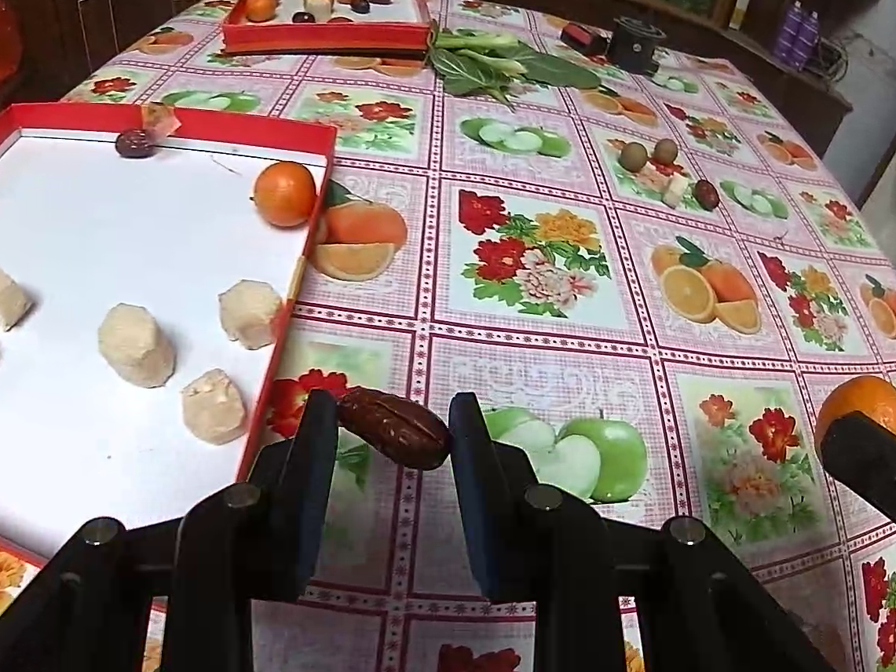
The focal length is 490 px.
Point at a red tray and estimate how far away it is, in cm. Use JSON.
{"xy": [396, 26], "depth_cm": 40.4}
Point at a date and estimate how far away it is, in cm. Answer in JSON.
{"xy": [396, 426], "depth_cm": 11.1}
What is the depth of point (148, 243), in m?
0.23
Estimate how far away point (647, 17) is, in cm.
109.9
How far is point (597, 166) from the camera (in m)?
0.34
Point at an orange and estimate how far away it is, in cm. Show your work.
Position in the image: (282, 196)
Endpoints: (284, 161), (284, 227)
Apparent size = 227 - 161 = 66 px
True size ≈ 3.4 cm
Depth = focal length × true size / apparent size = 490 × 3.4 / 66 = 25.2 cm
